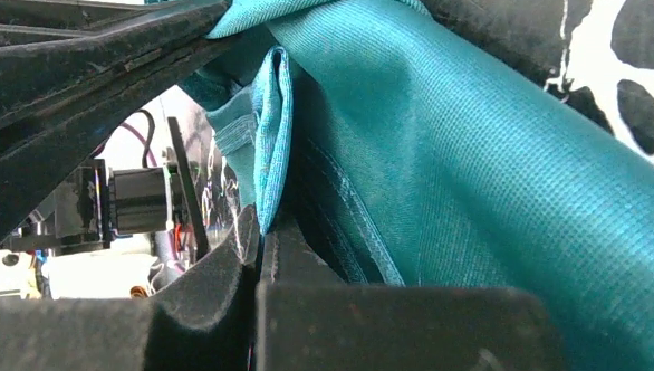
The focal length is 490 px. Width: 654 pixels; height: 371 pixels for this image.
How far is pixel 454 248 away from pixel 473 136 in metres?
0.023

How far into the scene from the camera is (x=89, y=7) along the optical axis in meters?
0.133

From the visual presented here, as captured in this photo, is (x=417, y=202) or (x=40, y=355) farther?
(x=417, y=202)

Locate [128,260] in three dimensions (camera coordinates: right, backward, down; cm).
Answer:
(-30.8, -73.6, 11.7)

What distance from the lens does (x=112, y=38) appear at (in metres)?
0.109

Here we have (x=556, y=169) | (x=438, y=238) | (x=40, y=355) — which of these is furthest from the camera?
(x=438, y=238)

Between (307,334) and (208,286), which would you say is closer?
(307,334)

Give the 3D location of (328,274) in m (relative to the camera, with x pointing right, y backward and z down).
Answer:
(0.000, -0.093, 0.017)

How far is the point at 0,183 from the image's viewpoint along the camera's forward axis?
102mm

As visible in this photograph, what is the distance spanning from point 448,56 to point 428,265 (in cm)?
4.2

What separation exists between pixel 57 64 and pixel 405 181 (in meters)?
0.081

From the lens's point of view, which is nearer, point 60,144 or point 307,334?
point 307,334

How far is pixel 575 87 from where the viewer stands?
72 mm

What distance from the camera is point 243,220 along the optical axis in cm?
12.7

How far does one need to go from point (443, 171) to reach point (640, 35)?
36mm

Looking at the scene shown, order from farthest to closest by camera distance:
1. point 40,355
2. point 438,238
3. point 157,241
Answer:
point 157,241 > point 438,238 > point 40,355

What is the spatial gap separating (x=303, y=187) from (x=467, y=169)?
0.211 feet

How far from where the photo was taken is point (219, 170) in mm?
325

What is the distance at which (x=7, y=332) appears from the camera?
0.031m

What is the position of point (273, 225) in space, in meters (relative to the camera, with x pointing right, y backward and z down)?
(-0.013, -0.119, 0.010)

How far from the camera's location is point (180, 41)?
12.2 centimetres

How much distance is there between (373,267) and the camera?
11.8cm
